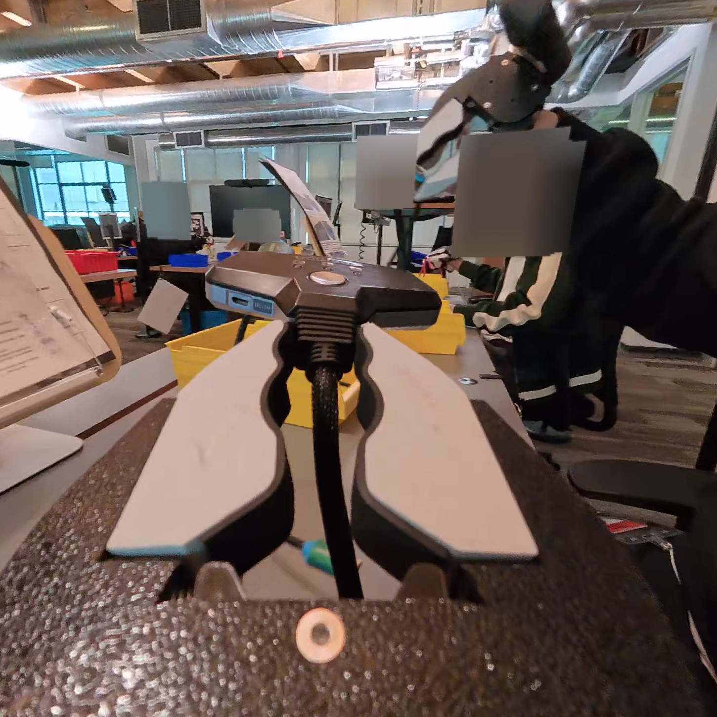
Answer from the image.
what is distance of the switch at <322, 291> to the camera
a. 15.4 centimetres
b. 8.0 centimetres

a. 15.4 centimetres

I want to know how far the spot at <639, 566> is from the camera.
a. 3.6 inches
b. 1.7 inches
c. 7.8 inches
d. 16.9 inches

d. 16.9 inches

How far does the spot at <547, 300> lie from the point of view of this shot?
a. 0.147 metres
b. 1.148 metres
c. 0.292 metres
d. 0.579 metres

b. 1.148 metres

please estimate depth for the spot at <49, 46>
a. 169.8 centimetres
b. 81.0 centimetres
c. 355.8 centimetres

c. 355.8 centimetres

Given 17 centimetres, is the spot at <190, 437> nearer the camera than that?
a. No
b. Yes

b. Yes

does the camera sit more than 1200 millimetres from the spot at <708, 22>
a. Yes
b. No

a. Yes

